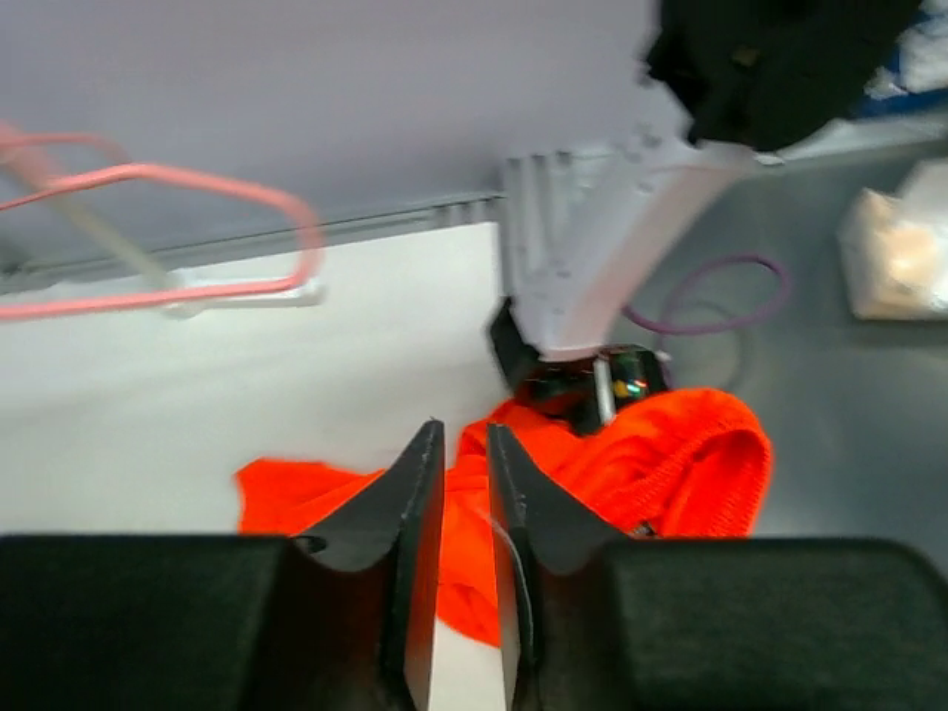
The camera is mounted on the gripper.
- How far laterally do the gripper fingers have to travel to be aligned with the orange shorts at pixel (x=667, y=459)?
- 15.6cm right
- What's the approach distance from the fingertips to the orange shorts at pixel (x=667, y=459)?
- ~16.1cm
